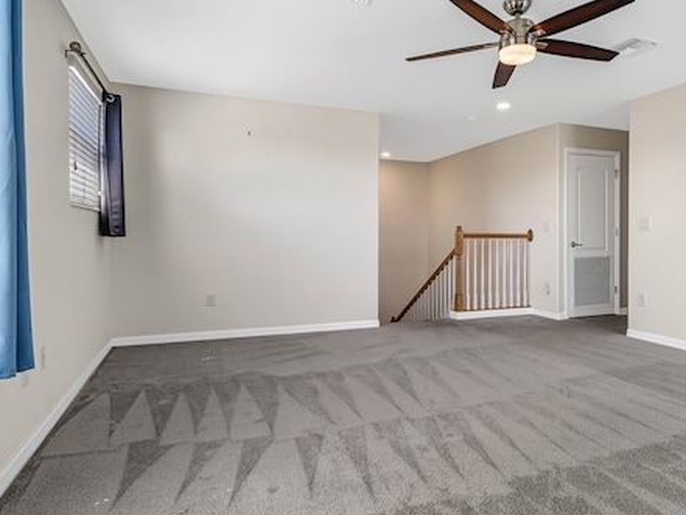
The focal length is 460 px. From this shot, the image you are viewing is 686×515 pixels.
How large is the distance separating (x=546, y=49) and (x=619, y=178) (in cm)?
414

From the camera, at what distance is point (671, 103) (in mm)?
4199

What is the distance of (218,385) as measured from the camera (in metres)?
3.46

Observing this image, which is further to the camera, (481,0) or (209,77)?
(209,77)

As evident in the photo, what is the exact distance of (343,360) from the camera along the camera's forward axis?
4.05 m

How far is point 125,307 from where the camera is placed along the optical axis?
4.83m

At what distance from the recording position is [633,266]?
4.64m

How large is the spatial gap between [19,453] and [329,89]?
3.73 m

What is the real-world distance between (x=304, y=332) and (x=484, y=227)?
3660 millimetres

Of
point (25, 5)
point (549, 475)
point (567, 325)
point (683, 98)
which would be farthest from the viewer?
point (567, 325)

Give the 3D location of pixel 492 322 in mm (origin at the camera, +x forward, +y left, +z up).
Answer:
(5602, -1900, -826)

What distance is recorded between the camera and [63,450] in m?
2.49

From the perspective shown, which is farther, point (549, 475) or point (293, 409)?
point (293, 409)

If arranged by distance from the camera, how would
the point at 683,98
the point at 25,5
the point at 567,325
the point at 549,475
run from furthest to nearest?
the point at 567,325 → the point at 683,98 → the point at 25,5 → the point at 549,475

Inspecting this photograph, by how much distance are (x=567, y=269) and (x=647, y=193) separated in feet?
5.05

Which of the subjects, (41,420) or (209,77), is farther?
(209,77)

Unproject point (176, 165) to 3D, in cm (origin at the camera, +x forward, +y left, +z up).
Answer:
(492, 169, 95)

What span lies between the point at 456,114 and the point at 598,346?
3058mm

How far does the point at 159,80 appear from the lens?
15.1 feet

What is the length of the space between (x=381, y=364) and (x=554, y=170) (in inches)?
146

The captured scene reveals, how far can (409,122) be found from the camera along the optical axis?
19.2ft

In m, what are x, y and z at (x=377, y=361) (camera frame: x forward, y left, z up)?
(3.96, -0.31, -0.91)

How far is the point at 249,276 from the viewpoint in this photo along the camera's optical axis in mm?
5129
